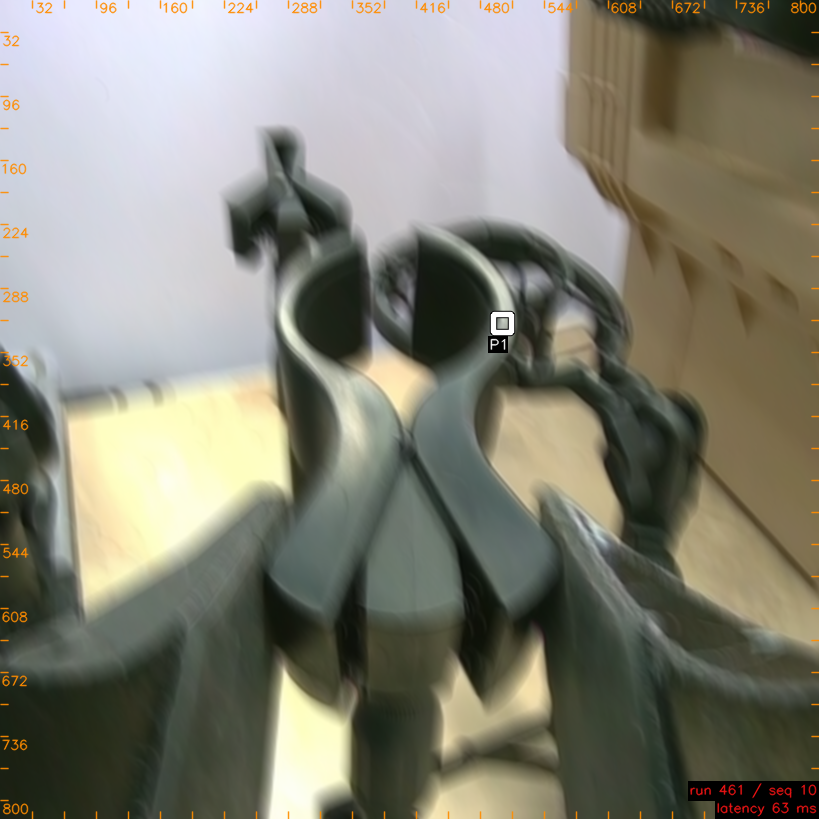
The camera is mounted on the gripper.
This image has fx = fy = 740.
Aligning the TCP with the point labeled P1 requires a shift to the right.
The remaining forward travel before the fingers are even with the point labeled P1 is 31 millimeters.
